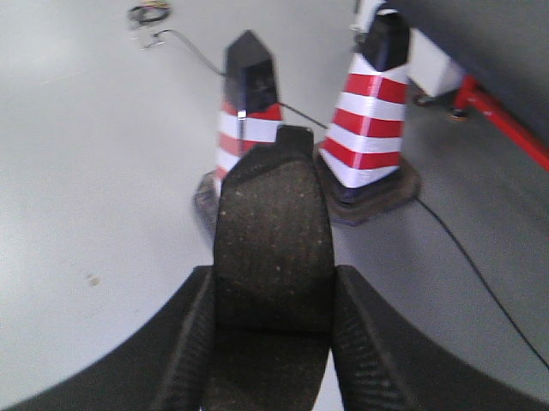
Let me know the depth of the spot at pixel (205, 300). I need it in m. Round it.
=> I'd say 0.12 meters.
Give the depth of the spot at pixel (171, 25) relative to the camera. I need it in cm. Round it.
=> Maybe 207 centimeters.
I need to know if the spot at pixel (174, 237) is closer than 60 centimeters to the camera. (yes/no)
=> No
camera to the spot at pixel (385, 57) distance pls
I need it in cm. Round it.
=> The depth is 106 centimeters.
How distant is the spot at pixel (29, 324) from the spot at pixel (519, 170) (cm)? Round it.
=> Roughly 167 centimeters in a straight line.
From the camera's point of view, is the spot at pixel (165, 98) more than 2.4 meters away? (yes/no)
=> No
